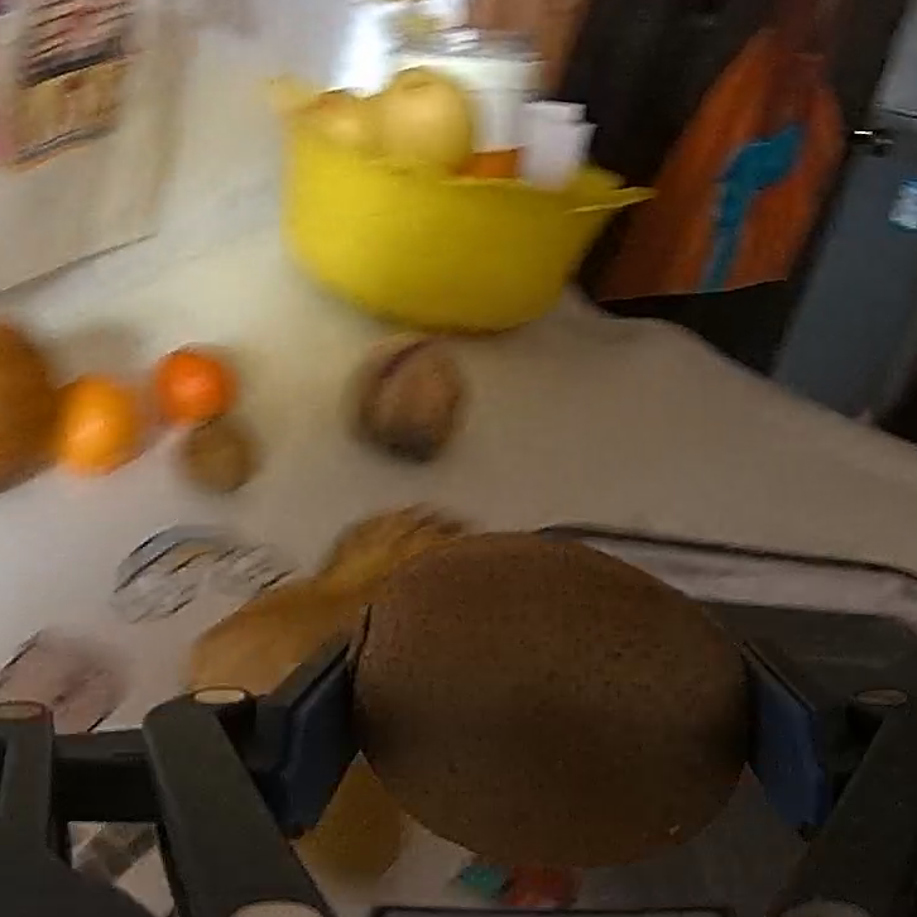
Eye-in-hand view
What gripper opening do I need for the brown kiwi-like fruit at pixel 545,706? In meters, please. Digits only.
0.053
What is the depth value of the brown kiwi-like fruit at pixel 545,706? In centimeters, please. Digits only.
11.9
